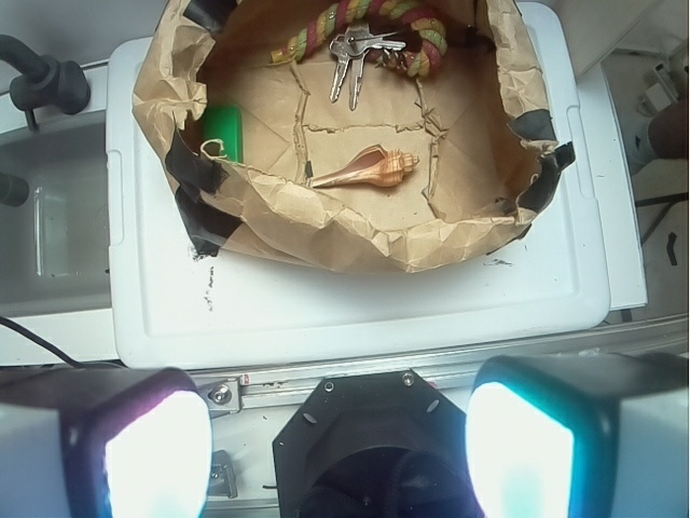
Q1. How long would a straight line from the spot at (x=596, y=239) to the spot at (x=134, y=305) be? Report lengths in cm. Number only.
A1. 39.8

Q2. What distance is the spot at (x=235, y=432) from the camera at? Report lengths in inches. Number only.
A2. 11.2

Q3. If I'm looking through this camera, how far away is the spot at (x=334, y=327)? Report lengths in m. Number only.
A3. 0.289

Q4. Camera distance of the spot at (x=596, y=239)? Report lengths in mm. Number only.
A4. 294

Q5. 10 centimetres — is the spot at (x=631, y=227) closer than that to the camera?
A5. no

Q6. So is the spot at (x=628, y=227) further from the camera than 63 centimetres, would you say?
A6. no

